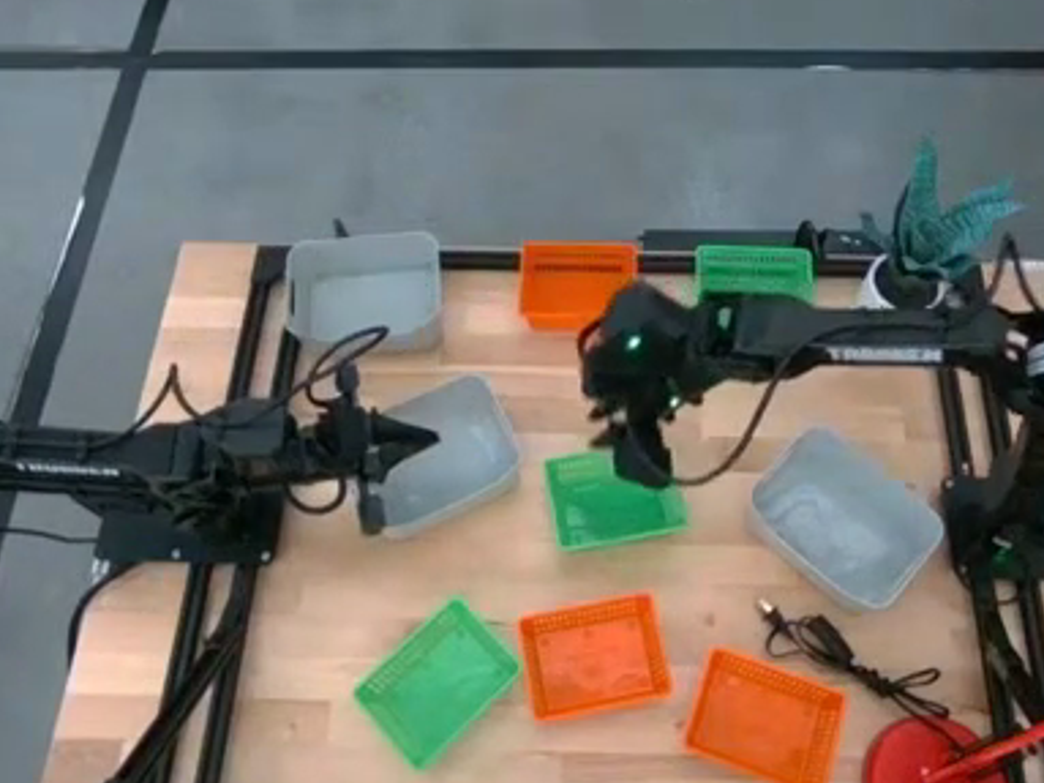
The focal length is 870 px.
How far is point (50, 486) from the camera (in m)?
0.872
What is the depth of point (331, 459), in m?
0.860
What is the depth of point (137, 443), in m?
0.847
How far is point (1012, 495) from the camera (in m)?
0.892
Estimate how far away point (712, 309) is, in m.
0.790
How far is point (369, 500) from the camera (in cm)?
88.2
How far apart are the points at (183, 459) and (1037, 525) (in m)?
0.873
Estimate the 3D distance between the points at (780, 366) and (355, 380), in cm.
44.8
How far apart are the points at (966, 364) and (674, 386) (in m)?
0.263
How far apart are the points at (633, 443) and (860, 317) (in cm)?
24.7
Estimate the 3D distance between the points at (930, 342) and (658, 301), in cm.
22.8
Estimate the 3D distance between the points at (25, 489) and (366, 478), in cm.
33.8
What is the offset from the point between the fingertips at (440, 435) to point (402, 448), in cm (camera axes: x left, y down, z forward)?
3.5, 1.3, -3.1
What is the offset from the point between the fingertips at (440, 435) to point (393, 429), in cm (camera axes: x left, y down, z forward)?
4.5, -0.7, -2.7
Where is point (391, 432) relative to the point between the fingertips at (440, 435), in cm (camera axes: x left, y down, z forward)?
4.7, -0.4, -3.1
